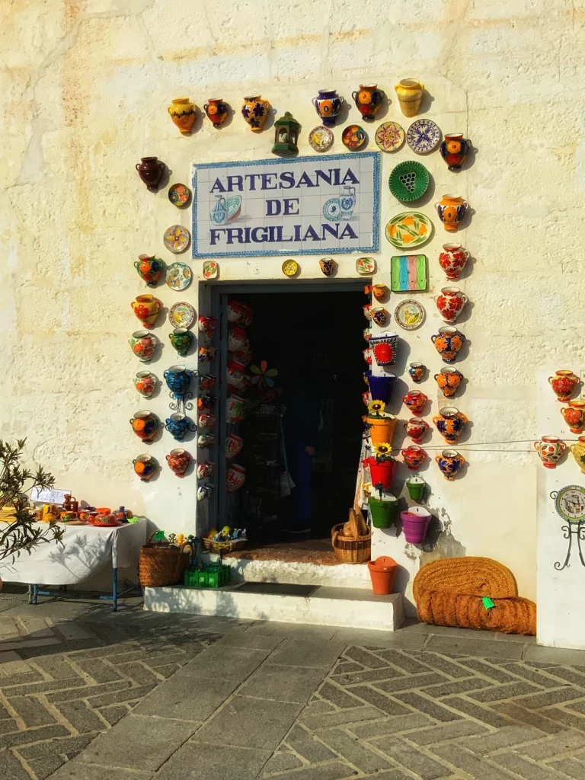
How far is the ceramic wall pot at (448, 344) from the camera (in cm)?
614.1
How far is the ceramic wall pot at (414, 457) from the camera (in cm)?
626.2
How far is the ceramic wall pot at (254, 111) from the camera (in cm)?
653.9
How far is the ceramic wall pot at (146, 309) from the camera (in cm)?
682.0
